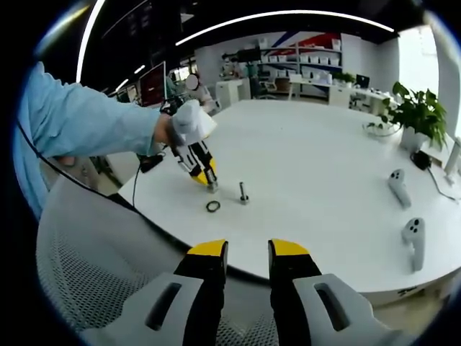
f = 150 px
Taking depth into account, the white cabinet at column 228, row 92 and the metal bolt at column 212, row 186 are 349.0 centimeters apart.
